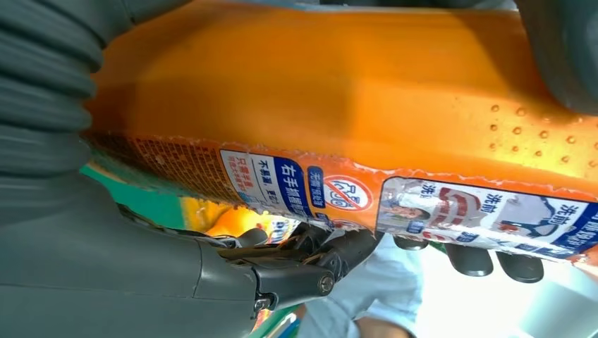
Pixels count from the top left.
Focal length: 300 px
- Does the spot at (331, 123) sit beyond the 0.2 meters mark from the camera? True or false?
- False
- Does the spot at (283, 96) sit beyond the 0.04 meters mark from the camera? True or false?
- True
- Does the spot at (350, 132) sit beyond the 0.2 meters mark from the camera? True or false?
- False
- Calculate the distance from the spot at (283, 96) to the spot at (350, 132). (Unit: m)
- Just about 0.021 meters.
